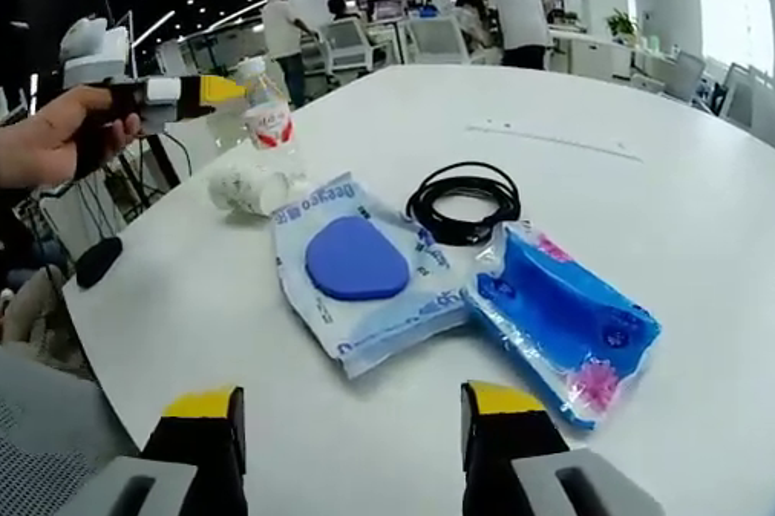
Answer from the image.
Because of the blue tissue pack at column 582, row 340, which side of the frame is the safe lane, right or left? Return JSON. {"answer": "left"}
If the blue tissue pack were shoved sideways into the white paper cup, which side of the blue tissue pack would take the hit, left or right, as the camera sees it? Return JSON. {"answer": "left"}
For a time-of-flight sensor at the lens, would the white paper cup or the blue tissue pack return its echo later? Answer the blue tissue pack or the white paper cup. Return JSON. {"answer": "the white paper cup"}
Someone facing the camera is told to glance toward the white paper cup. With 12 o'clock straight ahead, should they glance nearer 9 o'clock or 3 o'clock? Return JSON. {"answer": "3 o'clock"}
